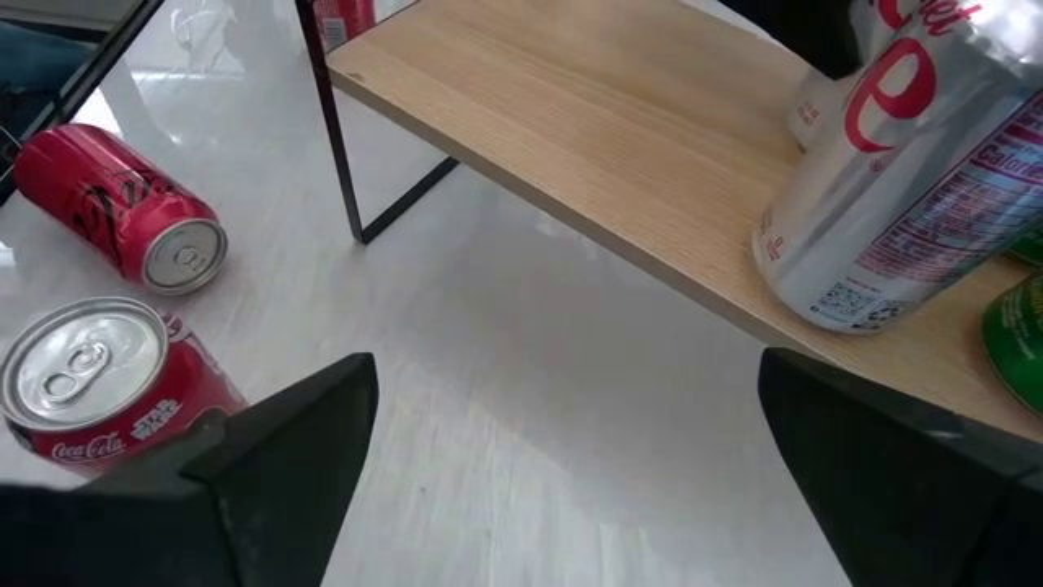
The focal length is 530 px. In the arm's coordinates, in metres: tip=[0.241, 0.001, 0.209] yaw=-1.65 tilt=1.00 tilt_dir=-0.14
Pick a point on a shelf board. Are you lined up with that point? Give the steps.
Shelf board: pixel (603, 147)
Where the gripper would land if it went straight down: (504, 568)
Offset right in the image ≈ 0.034 m
Offset up in the image ≈ 0.156 m
Image right, in the arm's axes = (cos(yaw), sin(yaw)) = (cos(-1.65), sin(-1.65)) = (-0.079, -0.997)
Image up, in the arm's axes = (-sin(yaw), cos(yaw)) = (0.997, -0.079)
Move = offset right × image right + offset up × image up = 0.034 × (-0.079, -0.997) + 0.156 × (0.997, -0.079) = (0.153, -0.046) m
Goal = tip + move = (0.241, 0.001) + (0.153, -0.046) = (0.394, -0.045) m
Length of the move = √(0.153² + (-0.046)²) = 0.160 m
Lined up (within 0.02 m)? 0.160 ≥ 0.02, so no
